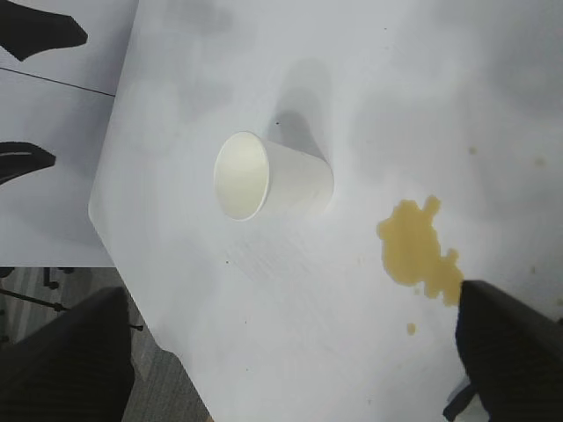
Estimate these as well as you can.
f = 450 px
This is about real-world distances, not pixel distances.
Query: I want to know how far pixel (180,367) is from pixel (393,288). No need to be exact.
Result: 66 inches
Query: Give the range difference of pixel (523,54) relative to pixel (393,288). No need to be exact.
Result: -2 inches
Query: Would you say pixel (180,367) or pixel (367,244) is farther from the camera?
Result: pixel (180,367)
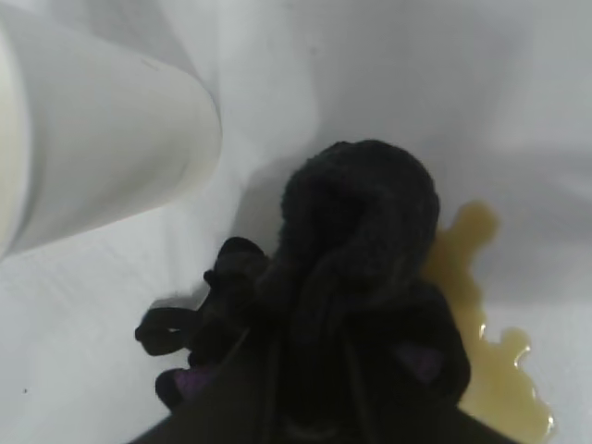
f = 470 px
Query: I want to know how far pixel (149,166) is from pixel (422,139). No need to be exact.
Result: 3 inches
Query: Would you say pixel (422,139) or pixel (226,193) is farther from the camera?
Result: pixel (226,193)
